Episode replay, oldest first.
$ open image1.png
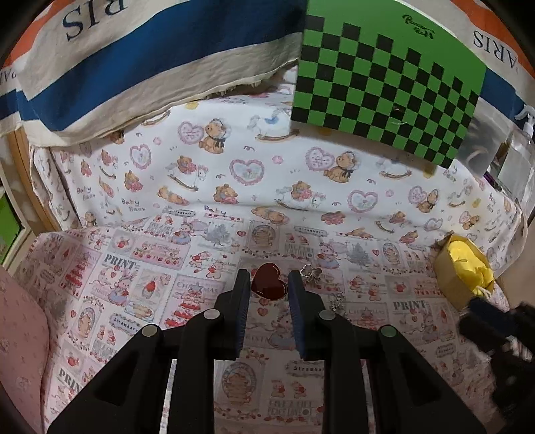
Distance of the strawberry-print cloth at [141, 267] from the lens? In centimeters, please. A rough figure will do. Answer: Approx. 19 cm
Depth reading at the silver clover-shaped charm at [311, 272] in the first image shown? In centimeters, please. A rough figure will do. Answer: Approx. 21 cm
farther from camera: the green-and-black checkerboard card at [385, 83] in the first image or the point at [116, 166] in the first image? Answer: The point at [116, 166] in the first image
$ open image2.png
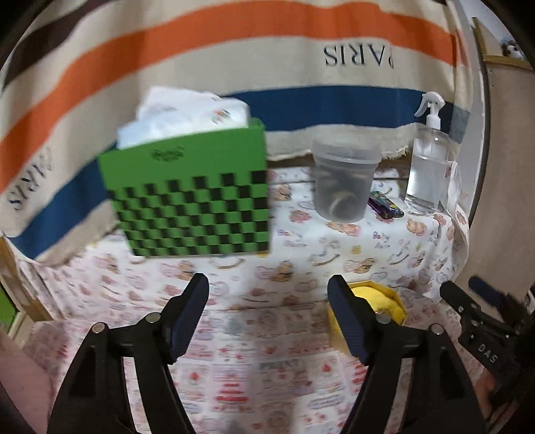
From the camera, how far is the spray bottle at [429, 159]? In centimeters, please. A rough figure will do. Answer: Approx. 25 cm
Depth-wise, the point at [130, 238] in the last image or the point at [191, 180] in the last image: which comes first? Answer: The point at [191, 180] in the last image
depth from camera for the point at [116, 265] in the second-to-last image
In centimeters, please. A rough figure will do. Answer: Approx. 19 cm
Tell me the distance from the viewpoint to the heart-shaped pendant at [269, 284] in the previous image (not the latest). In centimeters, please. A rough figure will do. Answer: Approx. 12 cm
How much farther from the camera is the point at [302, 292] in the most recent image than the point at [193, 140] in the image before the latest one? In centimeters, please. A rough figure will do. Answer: 11 cm
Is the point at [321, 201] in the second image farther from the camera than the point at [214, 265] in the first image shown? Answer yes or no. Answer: Yes
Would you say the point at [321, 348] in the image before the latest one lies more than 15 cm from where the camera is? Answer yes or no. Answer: No
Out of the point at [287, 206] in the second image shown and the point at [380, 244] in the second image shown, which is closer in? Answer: The point at [380, 244] in the second image shown
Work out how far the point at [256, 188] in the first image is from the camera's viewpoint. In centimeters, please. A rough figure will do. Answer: Approx. 22 cm
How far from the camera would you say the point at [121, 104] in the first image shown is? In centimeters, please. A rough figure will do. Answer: Approx. 14 cm
